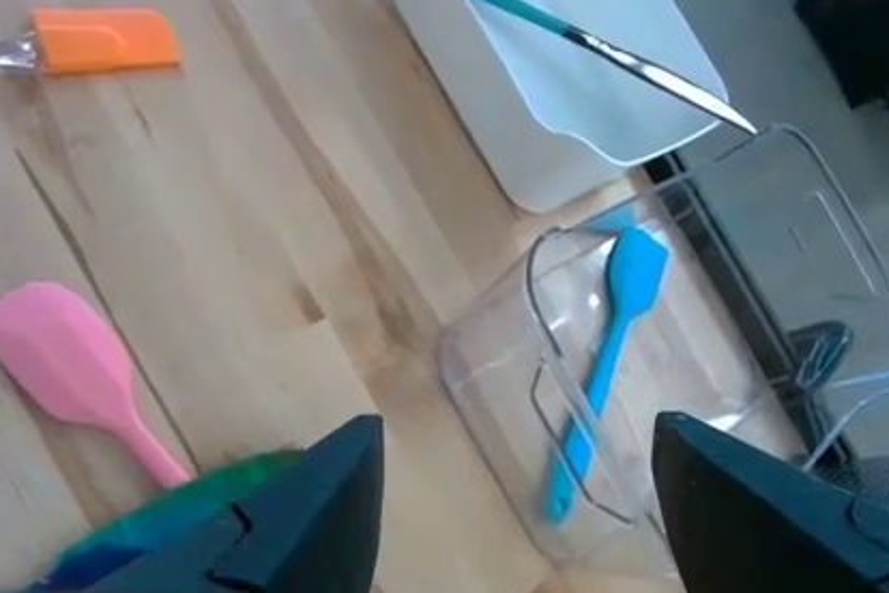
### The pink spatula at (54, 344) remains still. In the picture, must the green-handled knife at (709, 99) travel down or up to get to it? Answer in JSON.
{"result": "down"}

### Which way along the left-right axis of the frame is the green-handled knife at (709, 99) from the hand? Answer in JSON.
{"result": "right"}

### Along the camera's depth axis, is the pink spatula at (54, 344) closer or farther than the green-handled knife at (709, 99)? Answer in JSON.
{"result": "closer"}

